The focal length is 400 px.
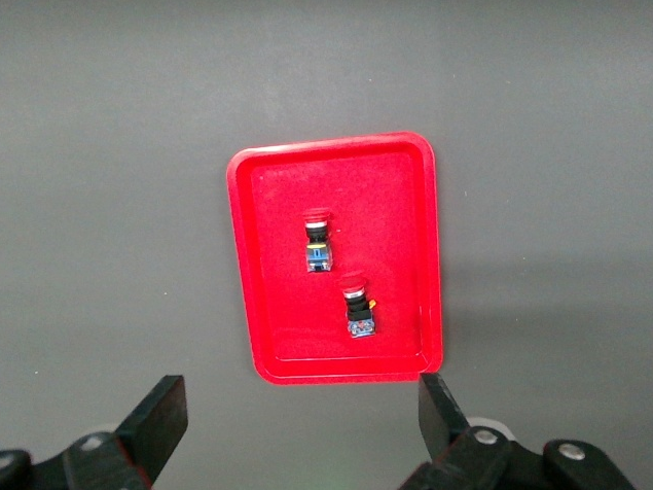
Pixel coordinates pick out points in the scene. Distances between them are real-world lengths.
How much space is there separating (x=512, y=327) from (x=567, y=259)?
11.4cm

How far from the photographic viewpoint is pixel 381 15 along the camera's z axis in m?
0.484

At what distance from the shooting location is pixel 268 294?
0.572m

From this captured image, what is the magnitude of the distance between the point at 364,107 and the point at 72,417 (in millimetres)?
674

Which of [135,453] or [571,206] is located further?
[571,206]

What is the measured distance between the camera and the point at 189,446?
64.0 cm

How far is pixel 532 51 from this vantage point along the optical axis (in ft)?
1.550

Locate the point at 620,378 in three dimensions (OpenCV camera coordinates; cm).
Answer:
(40.2, 18.2, 53.5)

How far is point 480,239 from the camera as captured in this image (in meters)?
0.522

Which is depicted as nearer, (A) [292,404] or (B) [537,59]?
(B) [537,59]

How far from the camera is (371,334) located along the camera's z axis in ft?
1.769

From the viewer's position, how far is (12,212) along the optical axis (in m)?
0.593

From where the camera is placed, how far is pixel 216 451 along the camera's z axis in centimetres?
63.6

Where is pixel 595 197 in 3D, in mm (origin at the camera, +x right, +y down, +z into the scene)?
(339, -60, 495)

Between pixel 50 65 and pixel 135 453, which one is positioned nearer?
pixel 135 453

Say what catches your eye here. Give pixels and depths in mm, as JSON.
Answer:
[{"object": "red tray", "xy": [244, 265], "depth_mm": 548}]

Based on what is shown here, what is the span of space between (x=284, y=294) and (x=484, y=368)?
301 mm

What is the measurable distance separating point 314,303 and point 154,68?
1.252ft
